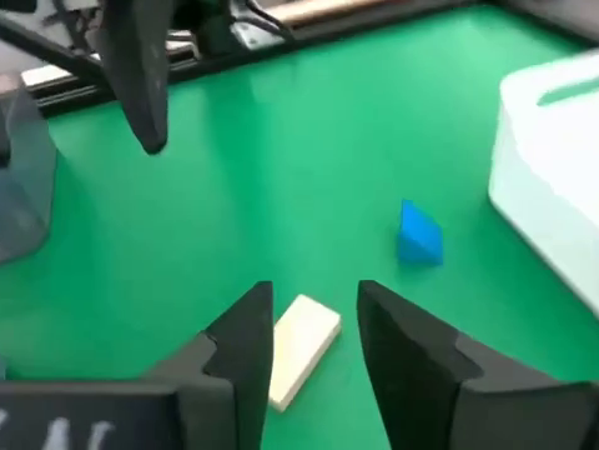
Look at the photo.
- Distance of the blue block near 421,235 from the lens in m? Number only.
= 0.268
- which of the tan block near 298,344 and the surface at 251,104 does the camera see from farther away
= surface at 251,104
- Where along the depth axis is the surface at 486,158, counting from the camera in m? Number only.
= 0.335
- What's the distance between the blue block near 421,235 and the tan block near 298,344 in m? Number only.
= 0.106
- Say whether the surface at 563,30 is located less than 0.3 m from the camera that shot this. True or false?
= false
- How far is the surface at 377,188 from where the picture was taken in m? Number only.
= 0.324
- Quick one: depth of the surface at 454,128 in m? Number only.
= 0.368
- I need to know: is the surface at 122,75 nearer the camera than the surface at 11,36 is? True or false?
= true
